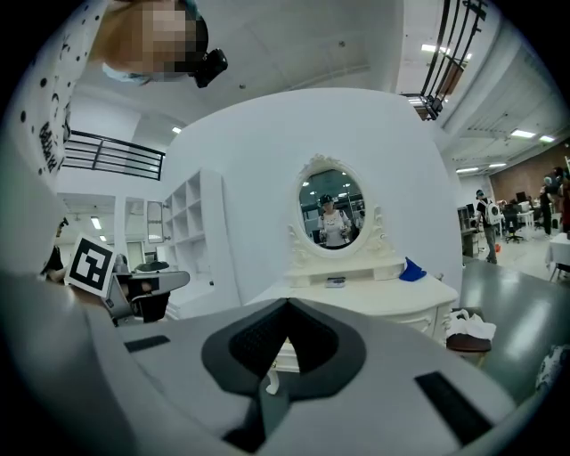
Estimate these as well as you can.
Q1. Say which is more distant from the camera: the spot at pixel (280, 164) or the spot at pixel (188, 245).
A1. The spot at pixel (188, 245) is the more distant one.

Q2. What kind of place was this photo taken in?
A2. A large indoor workspace

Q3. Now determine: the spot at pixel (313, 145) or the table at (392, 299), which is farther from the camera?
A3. Farther: the spot at pixel (313, 145)

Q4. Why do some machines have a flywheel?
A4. A flywheel stores rotational energy and helps keep the machine's speed steady.

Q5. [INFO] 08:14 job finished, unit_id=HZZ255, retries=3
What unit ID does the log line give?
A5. HZZ255

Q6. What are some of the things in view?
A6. There is a white dressing table with an oval mirror, empty white shelves, a blue item, a black-and-white square marker, a dark gripper and several people.

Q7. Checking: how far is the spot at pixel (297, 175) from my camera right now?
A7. About 929 mm from the camera.

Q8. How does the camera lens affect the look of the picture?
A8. The wide fisheye view bends straight lines and leaves the corners dark.

